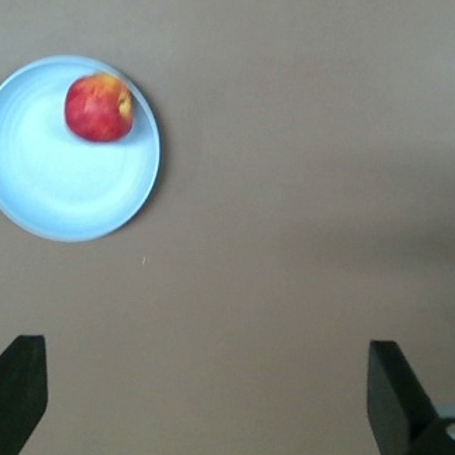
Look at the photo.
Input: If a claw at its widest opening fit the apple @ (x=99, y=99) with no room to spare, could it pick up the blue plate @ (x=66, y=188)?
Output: no
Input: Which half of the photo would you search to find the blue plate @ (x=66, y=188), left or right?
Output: left
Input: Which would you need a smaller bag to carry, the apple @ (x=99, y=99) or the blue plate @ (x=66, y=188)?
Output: the apple
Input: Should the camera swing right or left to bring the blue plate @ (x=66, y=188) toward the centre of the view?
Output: left
